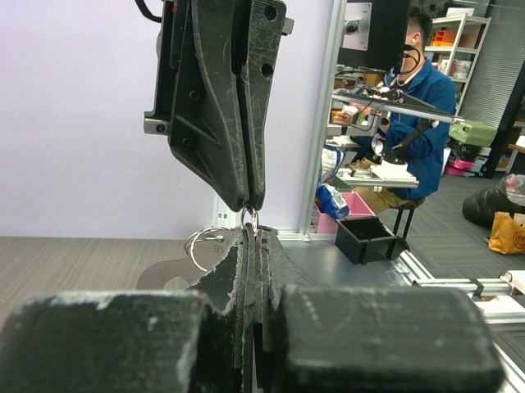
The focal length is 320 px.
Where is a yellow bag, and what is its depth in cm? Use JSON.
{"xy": [507, 237], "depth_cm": 256.2}
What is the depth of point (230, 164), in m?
0.160
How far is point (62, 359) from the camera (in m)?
0.030
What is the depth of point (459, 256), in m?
2.460
